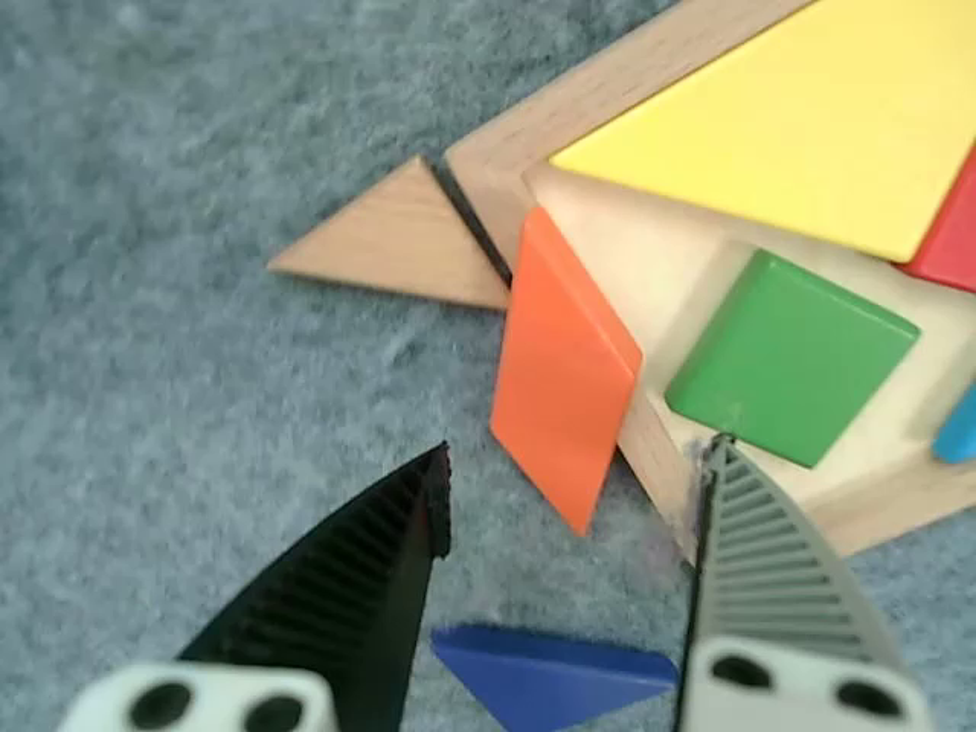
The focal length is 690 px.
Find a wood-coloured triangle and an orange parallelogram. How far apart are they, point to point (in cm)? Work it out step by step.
Wood-coloured triangle: pixel (398, 235), depth: about 12.5 cm
Orange parallelogram: pixel (565, 366), depth: about 12.8 cm
Difference across the image: about 3.9 cm
Depth difference = 12.8 - 12.5 = 0.3 cm
Distance = sqrt(difference across the image^2 + depth difference^2) = sqrt(3.9^2 + 0.3^2) = 3.9 cm
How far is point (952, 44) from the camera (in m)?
0.110
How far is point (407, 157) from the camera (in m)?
0.128
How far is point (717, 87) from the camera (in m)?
0.113
